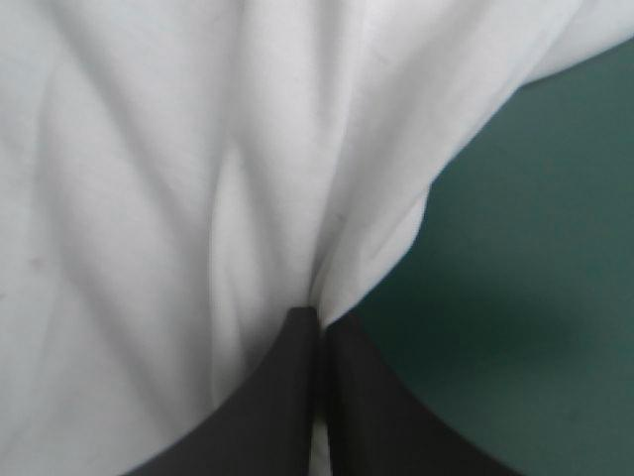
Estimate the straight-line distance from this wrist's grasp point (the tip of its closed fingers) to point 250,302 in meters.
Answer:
0.021

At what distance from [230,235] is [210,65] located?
0.043 m

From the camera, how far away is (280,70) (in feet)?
0.379

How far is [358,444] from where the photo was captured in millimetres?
68

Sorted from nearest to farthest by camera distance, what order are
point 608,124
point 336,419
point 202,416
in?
point 336,419
point 608,124
point 202,416

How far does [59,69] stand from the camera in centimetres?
12.9

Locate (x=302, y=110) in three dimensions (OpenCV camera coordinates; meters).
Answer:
(-0.003, -0.025, 0.116)

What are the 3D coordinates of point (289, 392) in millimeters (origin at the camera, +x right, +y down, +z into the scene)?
(-4, 29, 81)

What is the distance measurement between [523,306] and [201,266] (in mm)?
83

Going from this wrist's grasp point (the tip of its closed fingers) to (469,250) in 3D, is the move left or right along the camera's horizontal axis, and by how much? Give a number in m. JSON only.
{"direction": "right", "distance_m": 0.037}

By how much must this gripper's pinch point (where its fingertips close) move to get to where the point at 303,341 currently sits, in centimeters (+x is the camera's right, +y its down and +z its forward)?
(-0.4, -0.7, -2.3)

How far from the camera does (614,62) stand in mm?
113

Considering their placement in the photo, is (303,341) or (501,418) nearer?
(303,341)

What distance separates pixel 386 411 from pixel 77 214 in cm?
10.1

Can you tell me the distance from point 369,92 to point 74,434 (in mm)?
129

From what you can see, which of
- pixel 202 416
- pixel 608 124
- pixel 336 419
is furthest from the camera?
pixel 202 416

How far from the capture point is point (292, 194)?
11.8cm

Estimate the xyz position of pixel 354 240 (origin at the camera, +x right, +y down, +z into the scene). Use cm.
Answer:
(0.9, 0.6, 11.8)

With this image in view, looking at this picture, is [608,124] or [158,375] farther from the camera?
[158,375]

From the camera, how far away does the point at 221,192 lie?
4.86 inches

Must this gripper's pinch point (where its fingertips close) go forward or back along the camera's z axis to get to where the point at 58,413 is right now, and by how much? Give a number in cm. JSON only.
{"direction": "forward", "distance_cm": 2.3}

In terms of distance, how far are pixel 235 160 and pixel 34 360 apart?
87mm

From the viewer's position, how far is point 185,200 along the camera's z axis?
0.423ft

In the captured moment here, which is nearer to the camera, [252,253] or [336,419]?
[336,419]

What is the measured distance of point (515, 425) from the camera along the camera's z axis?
4.95 inches

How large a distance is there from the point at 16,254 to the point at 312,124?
9.3 centimetres

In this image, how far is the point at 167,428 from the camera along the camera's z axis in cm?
14.0
